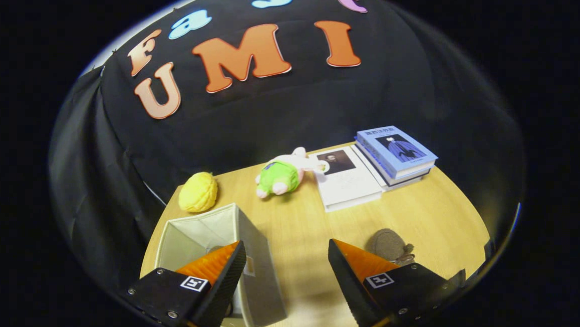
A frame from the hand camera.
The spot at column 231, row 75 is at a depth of 548 mm.
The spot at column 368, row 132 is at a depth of 513 mm.
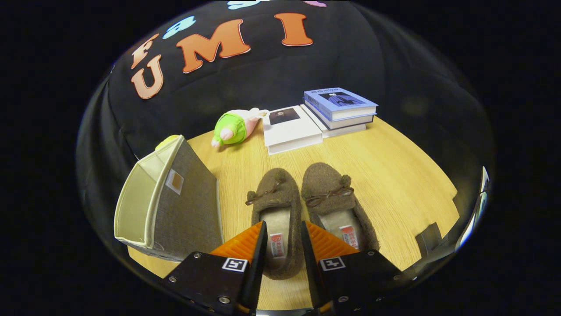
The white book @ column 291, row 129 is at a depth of 403 mm.
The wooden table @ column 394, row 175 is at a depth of 245 mm.
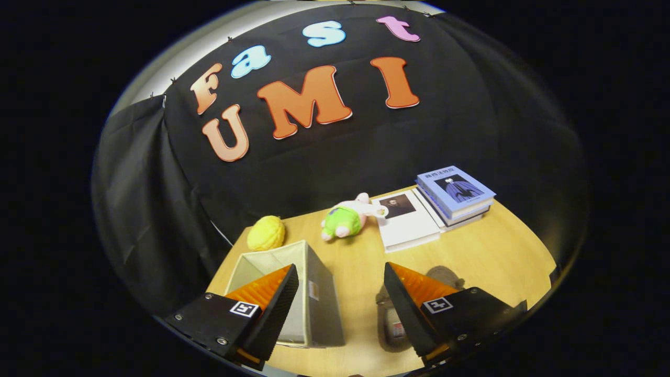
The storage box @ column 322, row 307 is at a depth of 224 mm.
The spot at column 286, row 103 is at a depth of 611 mm.
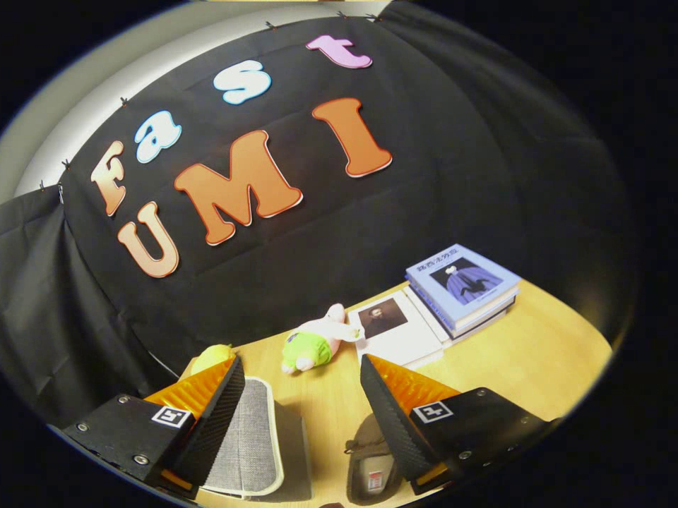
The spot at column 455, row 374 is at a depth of 312 mm.
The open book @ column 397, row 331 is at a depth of 451 mm.
